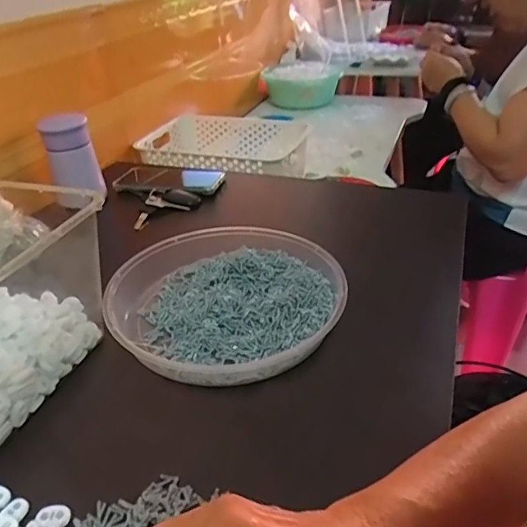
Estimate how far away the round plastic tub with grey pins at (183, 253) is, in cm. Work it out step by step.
Edge pixels: (102, 304), (346, 304)
Real size ≈ 24.8 cm
Size in pixels = 346 - 102 = 244 px
Focal length ≈ 510 px
Distance = focal length × real size / size in pixels = 510 × 24.8 / 244 = 51.8 cm
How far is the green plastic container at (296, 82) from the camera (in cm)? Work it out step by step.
Edge pixels: (260, 74), (342, 74)
Real size ≈ 24.2 cm
Size in pixels = 342 - 260 = 82 px
Distance = focal length × real size / size in pixels = 510 × 24.2 / 82 = 150.5 cm
